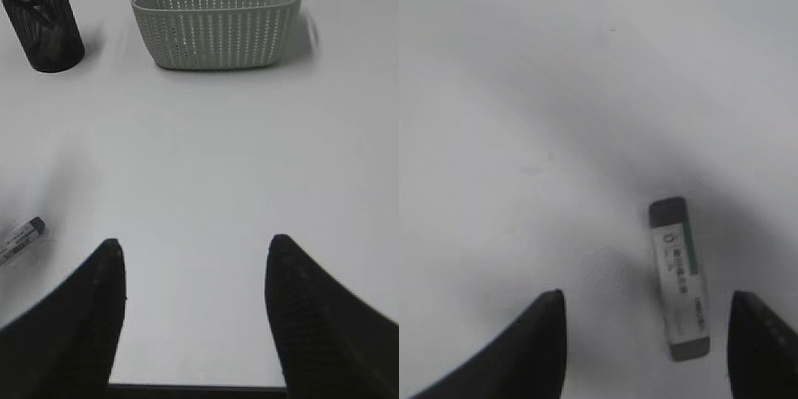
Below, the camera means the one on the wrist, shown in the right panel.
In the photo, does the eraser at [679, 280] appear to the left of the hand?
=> no
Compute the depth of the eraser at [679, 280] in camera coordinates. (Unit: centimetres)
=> roughly 17.5 cm
